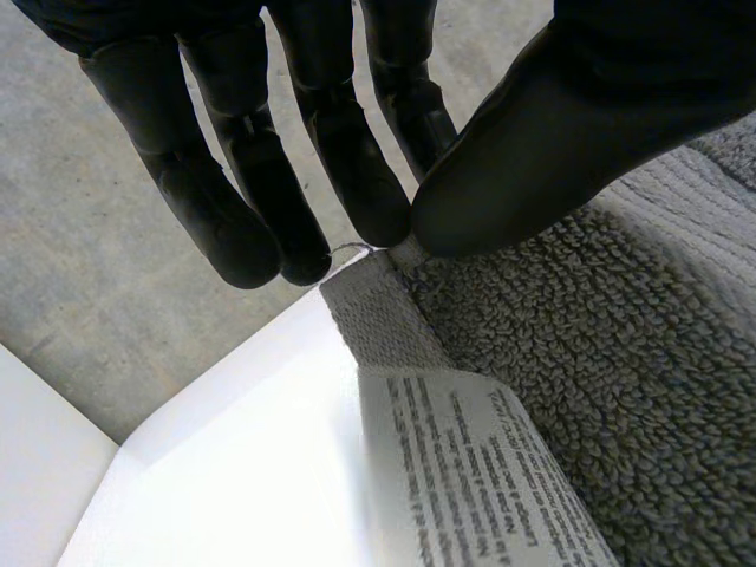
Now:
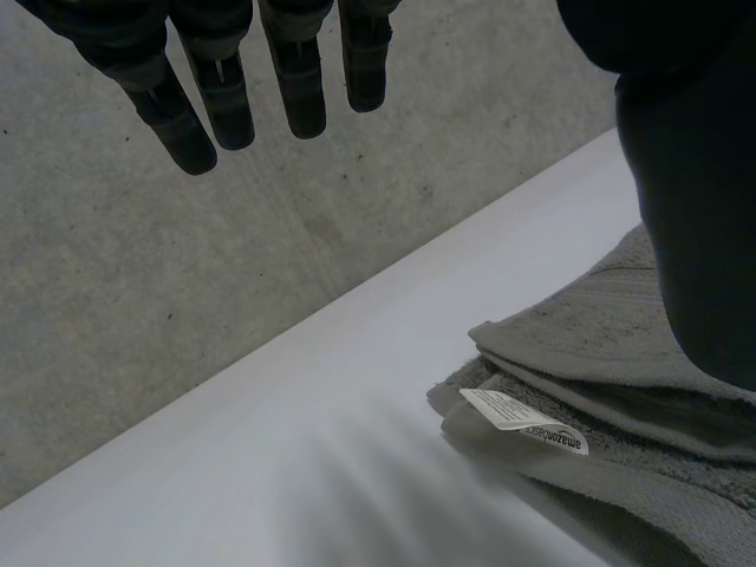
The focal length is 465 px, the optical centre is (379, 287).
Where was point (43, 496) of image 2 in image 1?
[211, 381]
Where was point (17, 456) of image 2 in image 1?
[178, 344]
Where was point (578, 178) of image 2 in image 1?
out of view
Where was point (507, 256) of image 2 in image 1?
out of view
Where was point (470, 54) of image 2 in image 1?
out of view
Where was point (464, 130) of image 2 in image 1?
out of view
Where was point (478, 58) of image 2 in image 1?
out of view
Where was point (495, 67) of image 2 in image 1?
out of view
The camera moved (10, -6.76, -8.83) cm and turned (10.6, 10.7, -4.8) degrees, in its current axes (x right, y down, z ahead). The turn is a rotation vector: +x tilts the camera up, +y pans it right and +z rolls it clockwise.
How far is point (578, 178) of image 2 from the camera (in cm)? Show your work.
Same point in image 1: out of view, so can't triangulate
Depth ≈ 66.8 cm
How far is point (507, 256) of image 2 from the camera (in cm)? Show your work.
Same point in image 1: out of view, so can't triangulate
Depth ≈ 50.1 cm
